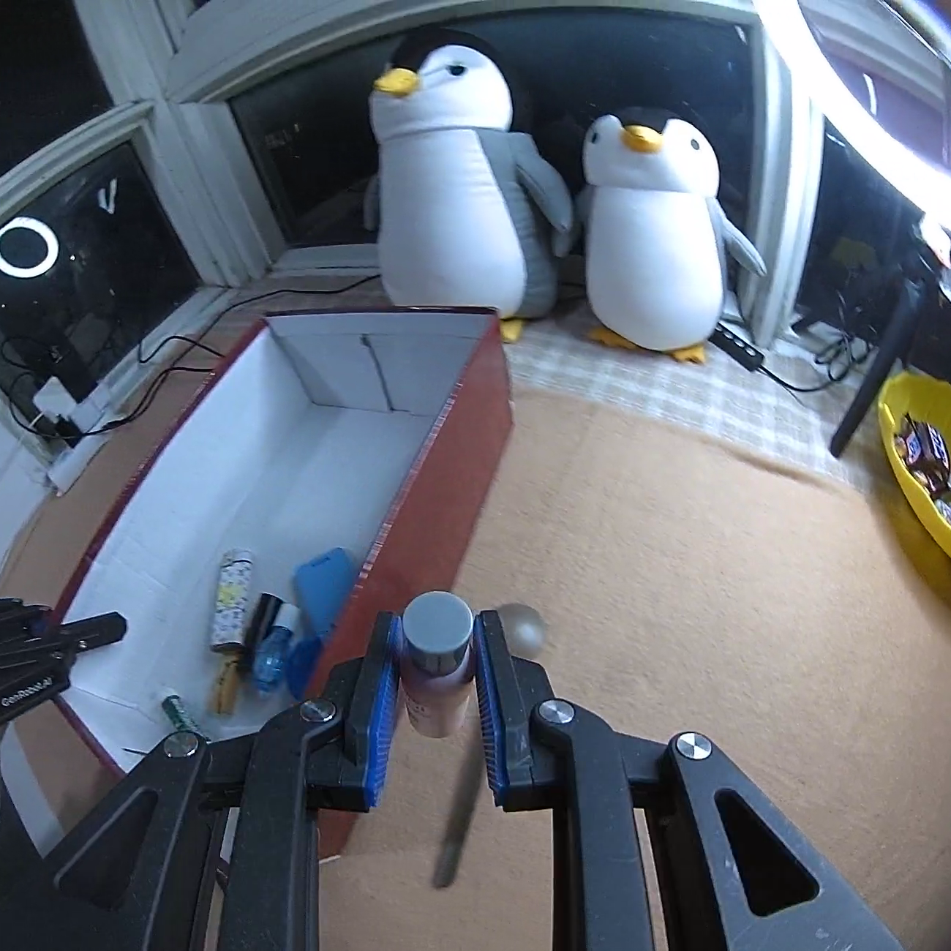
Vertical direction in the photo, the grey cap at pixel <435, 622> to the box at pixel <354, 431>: up.
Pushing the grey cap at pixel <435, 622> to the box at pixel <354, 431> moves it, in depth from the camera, farther
